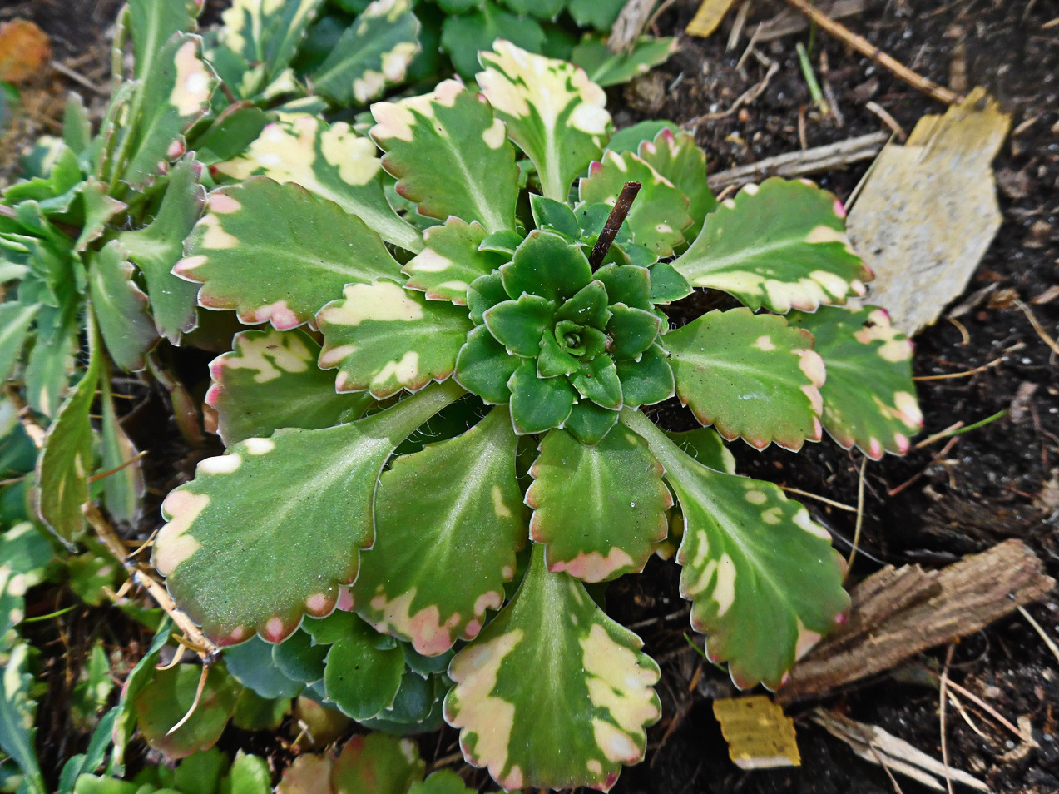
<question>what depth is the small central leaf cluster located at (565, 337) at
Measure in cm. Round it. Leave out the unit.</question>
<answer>14</answer>
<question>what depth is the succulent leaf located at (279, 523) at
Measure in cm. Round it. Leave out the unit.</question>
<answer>12</answer>
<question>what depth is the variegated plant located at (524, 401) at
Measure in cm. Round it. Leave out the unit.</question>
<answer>13</answer>
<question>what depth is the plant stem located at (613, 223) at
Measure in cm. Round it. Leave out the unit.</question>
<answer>13</answer>
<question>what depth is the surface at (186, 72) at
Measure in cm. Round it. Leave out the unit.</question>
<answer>14</answer>
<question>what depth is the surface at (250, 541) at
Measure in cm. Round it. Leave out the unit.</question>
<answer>12</answer>
